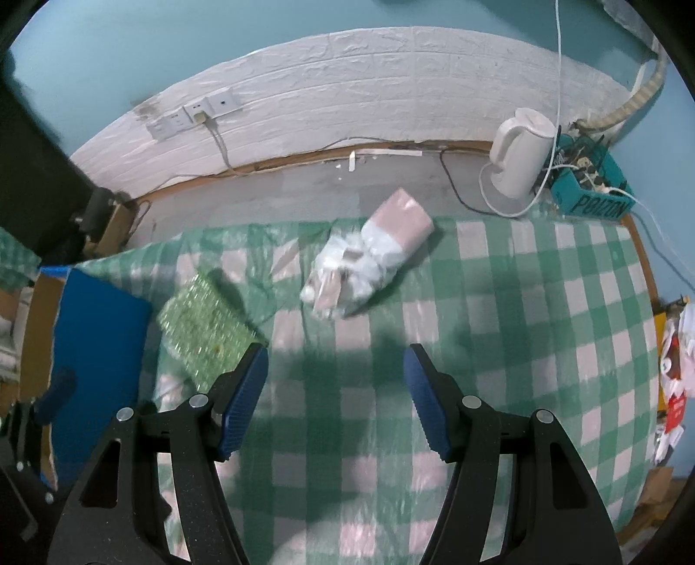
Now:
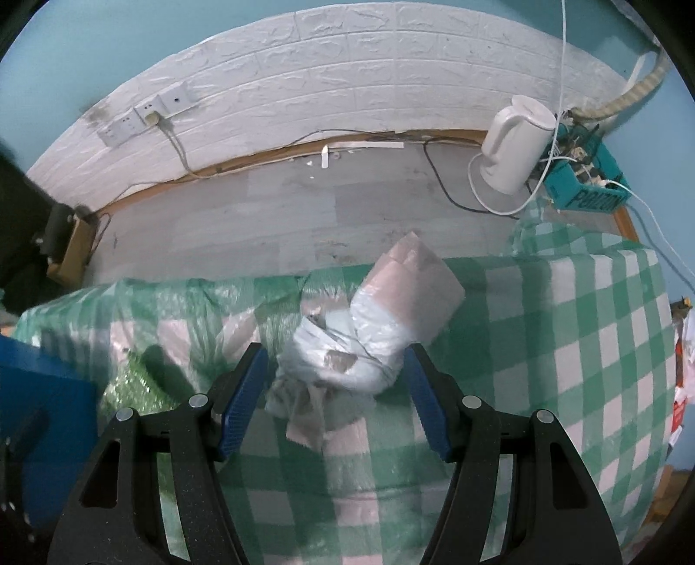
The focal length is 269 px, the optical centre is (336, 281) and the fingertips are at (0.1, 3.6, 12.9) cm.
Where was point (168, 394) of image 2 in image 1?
[225, 298]
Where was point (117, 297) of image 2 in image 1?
[185, 238]
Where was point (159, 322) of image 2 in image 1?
[223, 252]
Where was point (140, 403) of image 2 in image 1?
[198, 307]
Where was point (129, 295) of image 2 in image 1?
[199, 235]
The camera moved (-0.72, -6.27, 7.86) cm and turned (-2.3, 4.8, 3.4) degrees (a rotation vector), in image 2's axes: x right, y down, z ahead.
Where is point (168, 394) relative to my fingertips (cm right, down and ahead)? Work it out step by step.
In image 1: (225, 298)
Lens distortion: too large to triangulate
Estimated depth ~ 15.6 cm
Right of the camera ~ -12.2 cm
Down from the camera ~ 8.3 cm
Offset = (right, down, depth) - fingertips = (-12.2, 8.3, 15.6) - (0.1, 3.6, 12.9) = (-12.3, 4.7, 2.7) cm
Between the fingers? no
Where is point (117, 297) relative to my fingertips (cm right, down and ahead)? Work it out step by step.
In image 1: (185, 238)
Lens distortion: too large to triangulate
Estimated depth ~ 17.5 cm
Right of the camera ~ -18.9 cm
Down from the camera ~ 1.3 cm
Offset = (right, down, depth) - fingertips = (-18.9, 1.3, 17.5) - (0.1, 3.6, 12.9) = (-19.0, -2.3, 4.6) cm
Between the fingers? no
